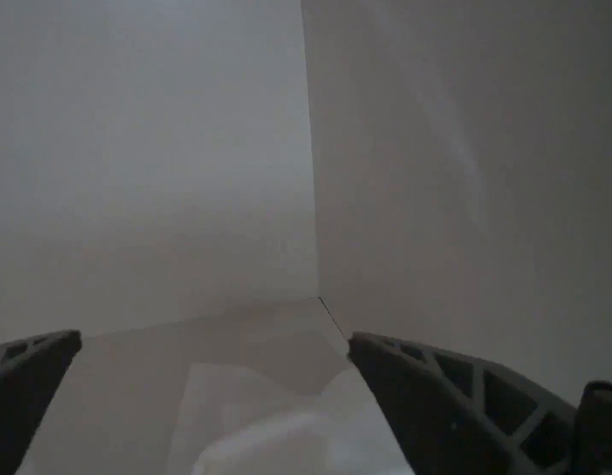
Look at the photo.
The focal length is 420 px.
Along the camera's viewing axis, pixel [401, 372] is 4 inches out.
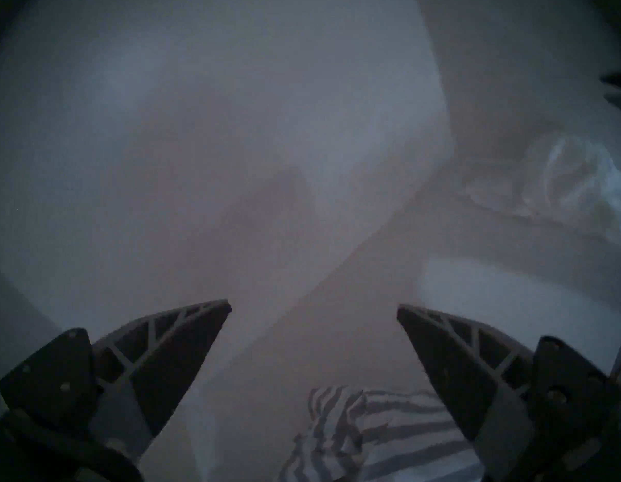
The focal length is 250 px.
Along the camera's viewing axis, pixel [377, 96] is 21 inches out.
